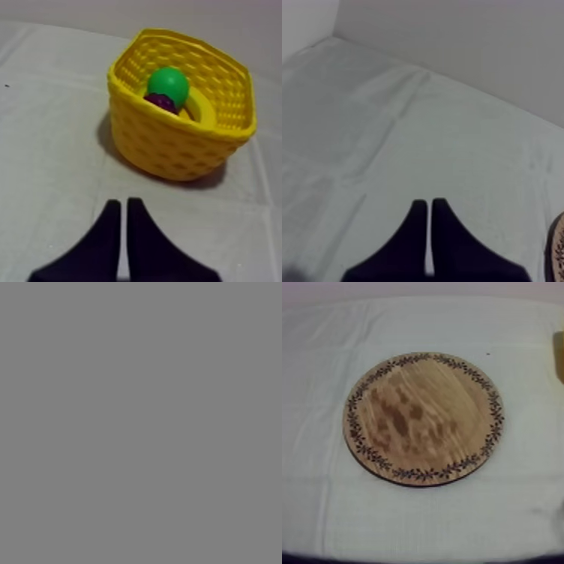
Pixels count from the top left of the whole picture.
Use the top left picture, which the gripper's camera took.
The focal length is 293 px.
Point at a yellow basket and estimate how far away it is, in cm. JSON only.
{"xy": [179, 139], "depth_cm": 29.2}
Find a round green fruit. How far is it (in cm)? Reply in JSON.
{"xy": [166, 84], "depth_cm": 40.6}
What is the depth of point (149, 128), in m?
0.297
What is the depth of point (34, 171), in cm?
32.0
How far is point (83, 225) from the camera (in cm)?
28.7
